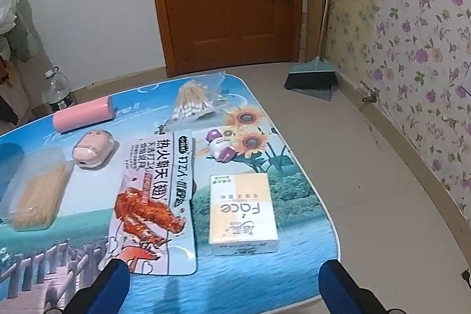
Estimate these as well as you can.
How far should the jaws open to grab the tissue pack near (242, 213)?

5 cm.

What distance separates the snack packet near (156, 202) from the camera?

22 cm.

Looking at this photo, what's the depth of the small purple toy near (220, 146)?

25 cm.

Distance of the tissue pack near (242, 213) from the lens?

19 cm.

